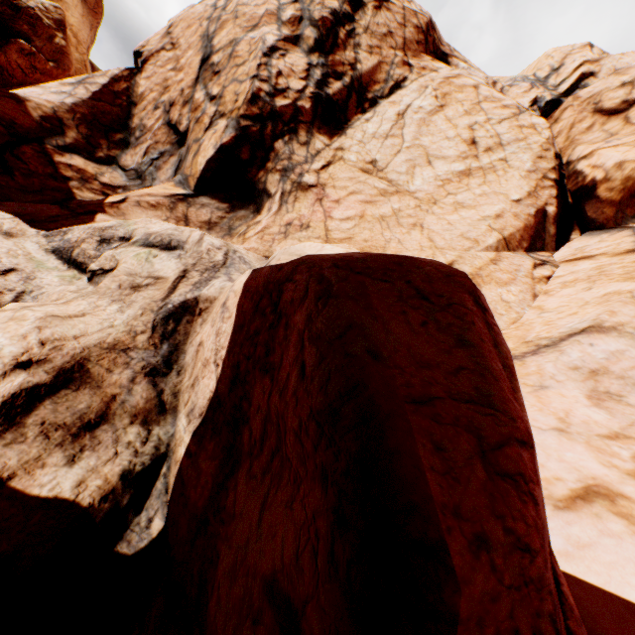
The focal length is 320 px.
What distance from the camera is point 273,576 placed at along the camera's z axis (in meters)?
1.42

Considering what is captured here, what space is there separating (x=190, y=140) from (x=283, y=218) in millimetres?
7128

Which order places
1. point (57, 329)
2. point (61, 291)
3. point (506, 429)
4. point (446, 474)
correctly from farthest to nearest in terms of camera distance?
point (61, 291) > point (57, 329) > point (506, 429) > point (446, 474)

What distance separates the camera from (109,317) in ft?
13.9

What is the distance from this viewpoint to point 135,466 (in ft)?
11.6

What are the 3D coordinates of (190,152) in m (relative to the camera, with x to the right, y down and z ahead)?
(-5.89, -7.69, 14.77)

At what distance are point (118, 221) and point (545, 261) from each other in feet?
42.2

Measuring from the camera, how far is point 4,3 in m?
32.8

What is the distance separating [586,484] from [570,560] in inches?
47.6

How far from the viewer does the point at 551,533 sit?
139 inches

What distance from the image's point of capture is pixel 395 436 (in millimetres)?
1261

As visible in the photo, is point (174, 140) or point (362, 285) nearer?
point (362, 285)

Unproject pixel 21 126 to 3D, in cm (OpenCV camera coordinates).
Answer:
(-1316, -849, 1411)

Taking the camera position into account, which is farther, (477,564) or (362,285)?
(362,285)

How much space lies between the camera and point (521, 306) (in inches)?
362

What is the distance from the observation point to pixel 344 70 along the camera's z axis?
15.5m

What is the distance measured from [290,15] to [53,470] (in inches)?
824

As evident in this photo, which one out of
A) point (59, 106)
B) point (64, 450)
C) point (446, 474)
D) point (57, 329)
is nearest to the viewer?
point (446, 474)

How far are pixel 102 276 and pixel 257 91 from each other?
1205 centimetres

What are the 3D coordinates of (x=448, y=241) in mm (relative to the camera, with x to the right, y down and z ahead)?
(4467, -2579, 10789)

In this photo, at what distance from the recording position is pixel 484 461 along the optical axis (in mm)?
1427

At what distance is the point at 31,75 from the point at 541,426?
5250 cm
